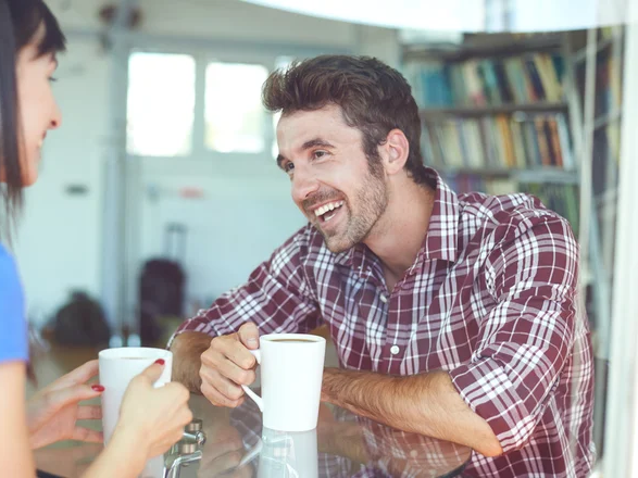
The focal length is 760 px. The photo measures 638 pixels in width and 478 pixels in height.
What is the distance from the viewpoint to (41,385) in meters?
3.50

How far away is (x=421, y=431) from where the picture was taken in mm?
966

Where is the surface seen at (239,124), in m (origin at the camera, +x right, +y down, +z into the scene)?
(-0.51, -0.74, 4.90)

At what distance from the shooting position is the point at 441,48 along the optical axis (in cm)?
373

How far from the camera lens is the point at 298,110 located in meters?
1.30

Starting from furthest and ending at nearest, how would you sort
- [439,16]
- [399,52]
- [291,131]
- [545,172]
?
1. [399,52]
2. [545,172]
3. [291,131]
4. [439,16]

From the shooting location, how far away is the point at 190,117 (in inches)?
191

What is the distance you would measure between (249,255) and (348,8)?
3.99 metres

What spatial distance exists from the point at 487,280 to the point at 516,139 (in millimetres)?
2353

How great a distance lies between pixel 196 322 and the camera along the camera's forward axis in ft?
4.53

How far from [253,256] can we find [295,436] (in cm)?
421

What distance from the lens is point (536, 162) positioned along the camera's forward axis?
10.9 feet

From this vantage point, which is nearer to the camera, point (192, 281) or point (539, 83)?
point (539, 83)

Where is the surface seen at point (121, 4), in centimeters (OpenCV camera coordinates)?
(-123, -146, 472)

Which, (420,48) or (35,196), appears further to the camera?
(35,196)

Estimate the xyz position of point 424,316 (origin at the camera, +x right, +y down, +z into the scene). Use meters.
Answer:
(0.17, 0.13, 1.23)

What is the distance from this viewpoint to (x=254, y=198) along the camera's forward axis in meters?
4.96

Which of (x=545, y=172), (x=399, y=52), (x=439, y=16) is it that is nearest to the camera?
(x=439, y=16)

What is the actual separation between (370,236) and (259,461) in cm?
60

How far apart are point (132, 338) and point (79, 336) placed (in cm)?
32

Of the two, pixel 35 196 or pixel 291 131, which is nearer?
pixel 291 131

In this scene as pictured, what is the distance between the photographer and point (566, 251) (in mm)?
1118

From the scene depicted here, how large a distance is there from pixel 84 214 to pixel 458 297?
397cm
